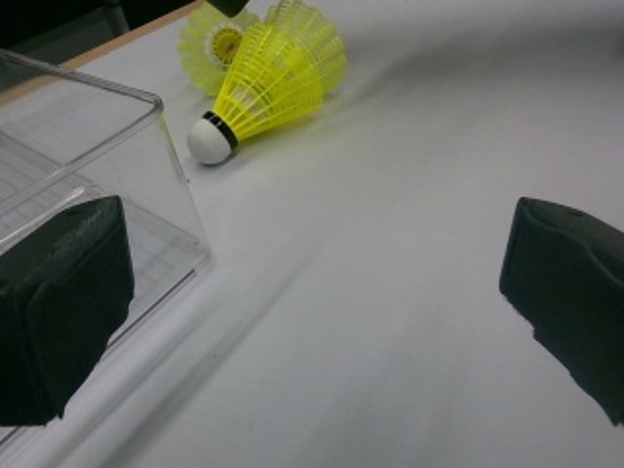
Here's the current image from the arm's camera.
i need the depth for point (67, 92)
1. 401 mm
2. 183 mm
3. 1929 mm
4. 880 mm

2

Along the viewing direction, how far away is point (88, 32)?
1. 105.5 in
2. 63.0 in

2

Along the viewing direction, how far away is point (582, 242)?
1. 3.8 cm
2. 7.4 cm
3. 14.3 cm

2

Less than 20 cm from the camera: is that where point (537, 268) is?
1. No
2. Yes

2

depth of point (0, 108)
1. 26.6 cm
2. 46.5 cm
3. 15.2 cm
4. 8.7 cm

1

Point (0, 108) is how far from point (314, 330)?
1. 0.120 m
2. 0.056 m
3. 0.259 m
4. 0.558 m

3

